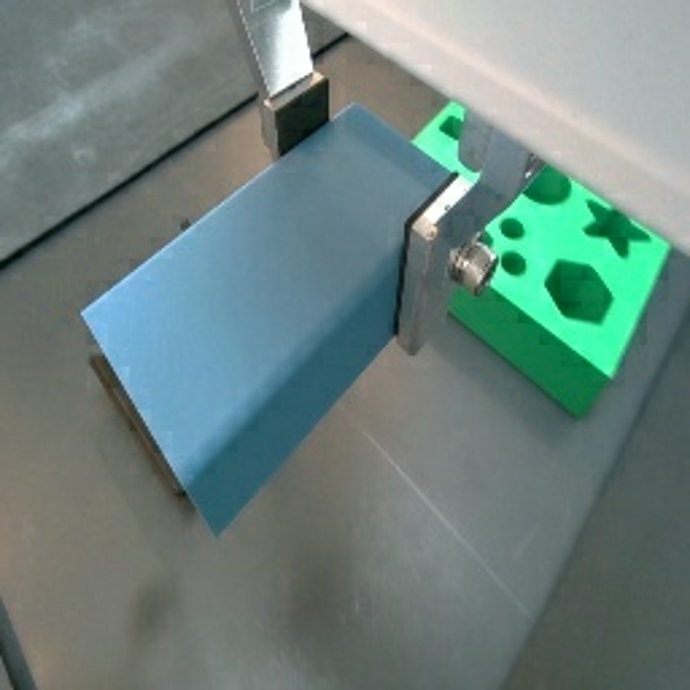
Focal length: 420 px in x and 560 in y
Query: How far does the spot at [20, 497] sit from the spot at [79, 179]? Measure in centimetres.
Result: 25.4 centimetres
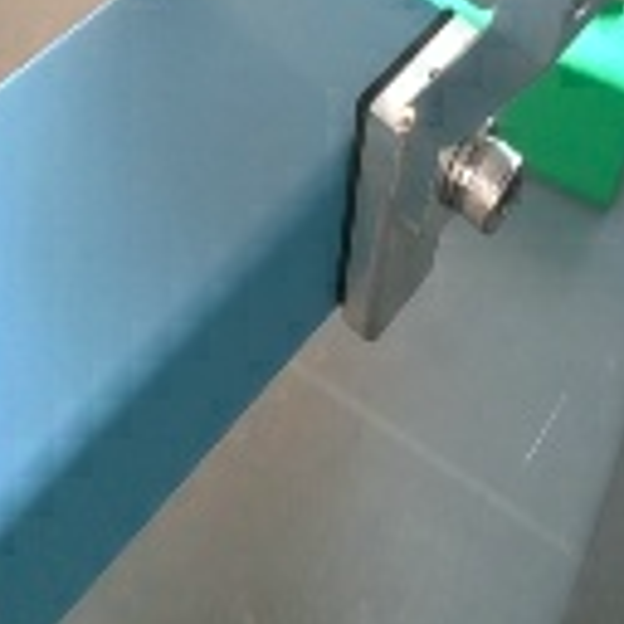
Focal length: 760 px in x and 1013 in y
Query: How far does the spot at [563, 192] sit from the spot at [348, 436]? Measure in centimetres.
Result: 14.0 centimetres
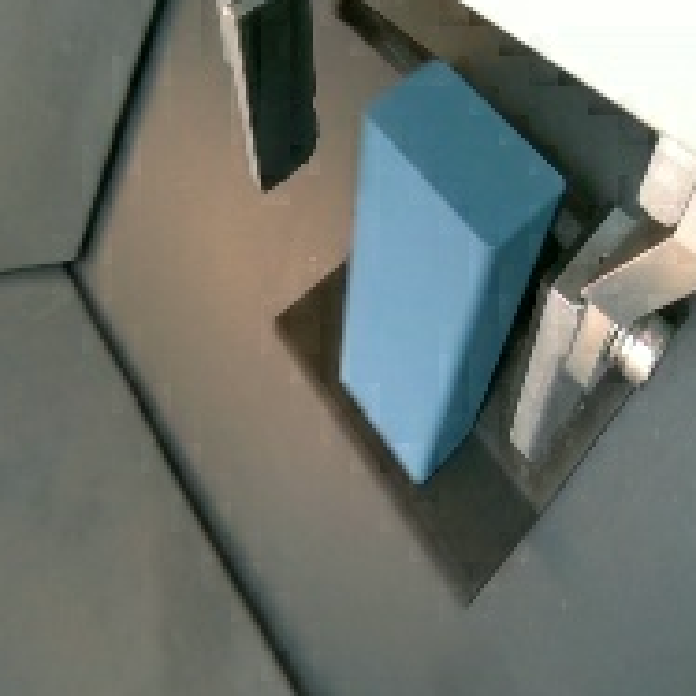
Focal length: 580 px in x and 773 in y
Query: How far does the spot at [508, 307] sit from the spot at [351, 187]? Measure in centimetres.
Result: 11.9 centimetres
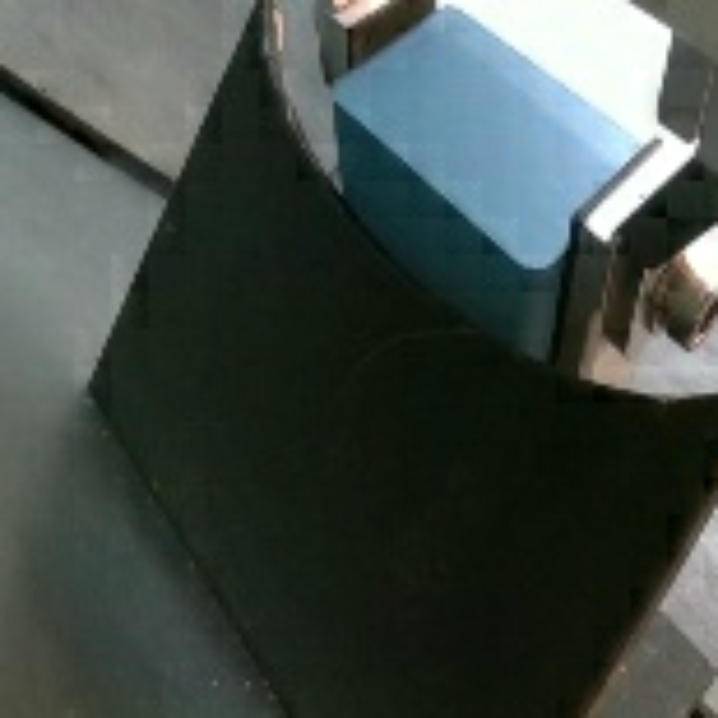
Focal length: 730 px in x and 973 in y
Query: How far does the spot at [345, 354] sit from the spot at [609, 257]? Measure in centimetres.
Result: 4.7 centimetres
